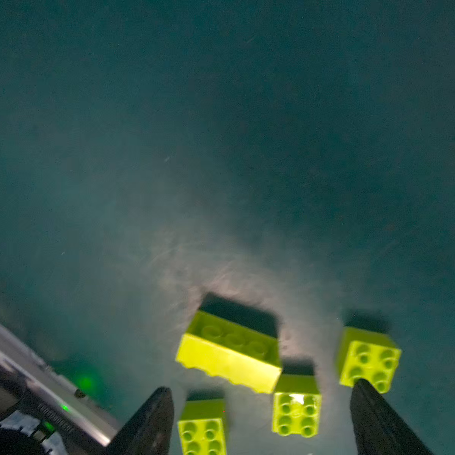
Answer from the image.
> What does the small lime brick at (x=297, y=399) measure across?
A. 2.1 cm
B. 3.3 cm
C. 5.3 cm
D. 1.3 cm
B. 3.3 cm
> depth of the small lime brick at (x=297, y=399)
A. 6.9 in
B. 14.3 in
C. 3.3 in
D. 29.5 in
A. 6.9 in
